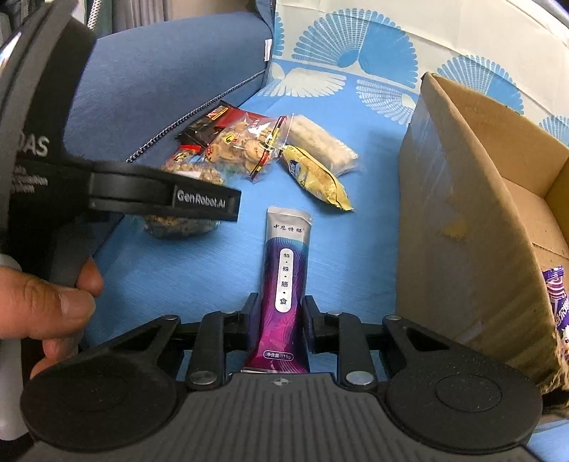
- depth of the open cardboard box @ 462,213 (centimetres): 11
- depth of point 502,205 (centimetres): 8
- depth of point 372,336 (centimetres): 9
- depth of point 183,100 (centimetres): 29
- depth of point 218,264 (centimetres): 21
- depth of point 112,221 (centimetres): 22
- viewer distance to point 187,102 (centimetres): 30
